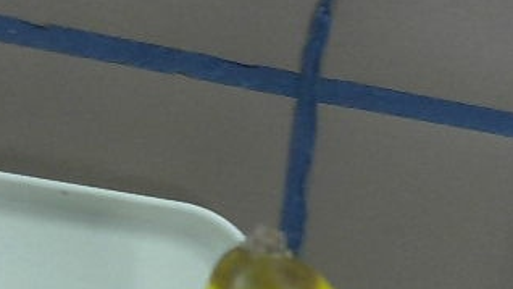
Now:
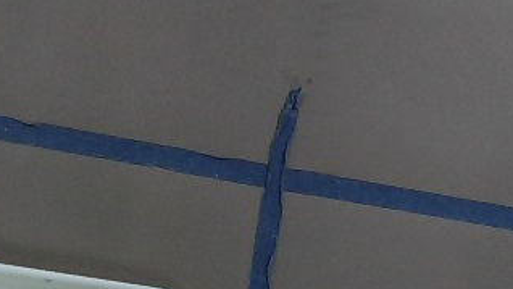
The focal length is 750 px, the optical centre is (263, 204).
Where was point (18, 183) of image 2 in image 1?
[27, 89]
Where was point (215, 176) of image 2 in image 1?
[243, 85]
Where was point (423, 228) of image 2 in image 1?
[470, 143]
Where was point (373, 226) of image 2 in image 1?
[416, 141]
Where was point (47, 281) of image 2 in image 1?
[61, 194]
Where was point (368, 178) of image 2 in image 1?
[410, 88]
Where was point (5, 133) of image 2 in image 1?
[13, 35]
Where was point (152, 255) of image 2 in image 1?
[175, 170]
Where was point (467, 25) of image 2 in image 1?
out of view
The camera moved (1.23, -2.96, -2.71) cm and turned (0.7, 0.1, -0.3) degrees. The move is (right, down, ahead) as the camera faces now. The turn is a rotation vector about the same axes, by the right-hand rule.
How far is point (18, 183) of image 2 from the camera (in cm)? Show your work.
Match in image 1: (27, 89)
Lens distortion: small
With the camera's turn undone = (27, 89) rotated by (-0.7, -0.1, 0.3) degrees = (27, 97)
Shift in y = 97 - 183 = -86 px
Pixels from centre = 97 - 204 = -107 px
Depth = (focal length · move down - pixels from centre · move ahead) / shift = (750 · (-2.96) - (-107) · (-2.71)) / (-86) = (-2220 - 289.97) / (-86) = -2509.97 / (-86) = 29.2 cm
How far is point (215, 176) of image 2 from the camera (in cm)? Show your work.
Match in image 1: (243, 85)
Lens distortion: small
With the camera's turn undone = (243, 85) rotated by (-0.7, -0.1, 0.3) degrees = (242, 94)
Shift in y = 94 - 176 = -82 px
Pixels from centre = 94 - 204 = -110 px
Depth = (focal length · move down - pixels from centre · move ahead) / shift = (750 · (-2.96) - (-110) · (-2.71)) / (-82) = (-2220 - 298.1) / (-82) = -2518.1 / (-82) = 30.7 cm
